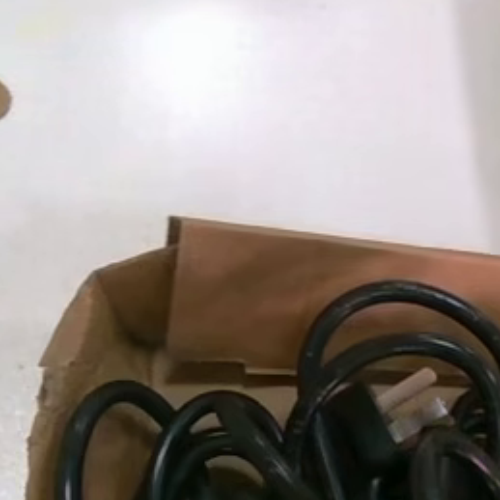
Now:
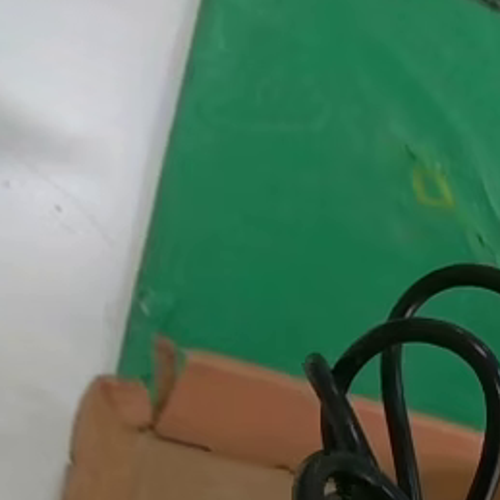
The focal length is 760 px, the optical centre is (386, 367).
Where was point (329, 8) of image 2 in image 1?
out of view
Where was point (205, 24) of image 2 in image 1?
out of view
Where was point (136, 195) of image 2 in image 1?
out of view
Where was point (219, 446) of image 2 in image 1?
out of view
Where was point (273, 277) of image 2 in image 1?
out of view
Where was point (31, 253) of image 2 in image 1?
out of view
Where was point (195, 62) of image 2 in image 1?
out of view
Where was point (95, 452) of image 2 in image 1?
out of view
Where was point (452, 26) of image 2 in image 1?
out of view
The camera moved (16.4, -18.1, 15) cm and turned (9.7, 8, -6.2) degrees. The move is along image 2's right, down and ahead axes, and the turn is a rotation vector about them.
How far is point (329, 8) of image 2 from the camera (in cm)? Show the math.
In image 1: out of view, so can't triangulate
Depth ~ 58.5 cm
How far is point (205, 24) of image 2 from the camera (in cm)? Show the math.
In image 1: out of view, so can't triangulate
Depth ~ 50.4 cm
